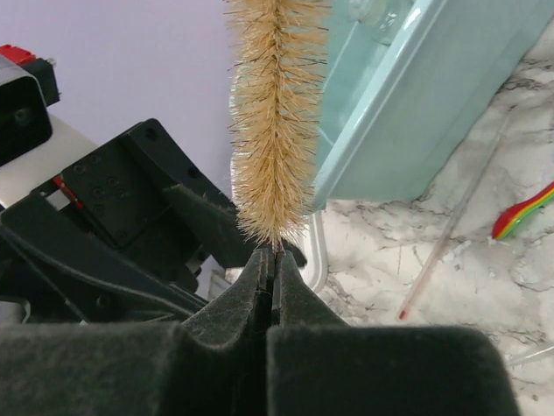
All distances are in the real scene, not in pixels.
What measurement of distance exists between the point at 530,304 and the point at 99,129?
62.6cm

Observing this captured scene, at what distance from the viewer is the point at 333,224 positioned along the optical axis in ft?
1.57

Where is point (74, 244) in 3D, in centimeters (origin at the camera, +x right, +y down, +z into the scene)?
(-9.2, 1.7, 17.5)

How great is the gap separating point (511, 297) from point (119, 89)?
0.62m

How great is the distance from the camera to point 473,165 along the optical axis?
32.7cm

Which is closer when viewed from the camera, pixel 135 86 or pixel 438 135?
pixel 438 135

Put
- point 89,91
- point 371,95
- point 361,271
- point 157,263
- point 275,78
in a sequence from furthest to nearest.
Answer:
point 89,91, point 361,271, point 371,95, point 157,263, point 275,78

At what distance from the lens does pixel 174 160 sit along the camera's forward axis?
21.4 cm

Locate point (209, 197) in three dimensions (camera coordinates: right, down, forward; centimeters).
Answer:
(-3.6, -0.6, 20.5)

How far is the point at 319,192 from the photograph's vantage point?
27.5 cm

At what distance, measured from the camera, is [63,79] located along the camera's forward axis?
59.2 centimetres

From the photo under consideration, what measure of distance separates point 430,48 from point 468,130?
12.2cm

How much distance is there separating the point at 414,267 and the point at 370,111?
0.617 feet

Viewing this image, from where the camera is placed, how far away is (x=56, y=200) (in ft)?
0.61

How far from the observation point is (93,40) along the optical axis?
605mm

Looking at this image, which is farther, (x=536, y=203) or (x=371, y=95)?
(x=536, y=203)

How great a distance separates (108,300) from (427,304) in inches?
11.02

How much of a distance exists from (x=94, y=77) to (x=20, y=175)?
0.49 m

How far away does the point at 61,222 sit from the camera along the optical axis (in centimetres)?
17.7

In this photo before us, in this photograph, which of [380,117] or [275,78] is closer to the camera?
[275,78]

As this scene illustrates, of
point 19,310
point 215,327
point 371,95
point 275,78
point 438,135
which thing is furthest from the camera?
point 438,135

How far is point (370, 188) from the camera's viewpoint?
0.31m

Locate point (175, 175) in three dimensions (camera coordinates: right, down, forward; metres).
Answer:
(-0.055, -0.018, 0.208)
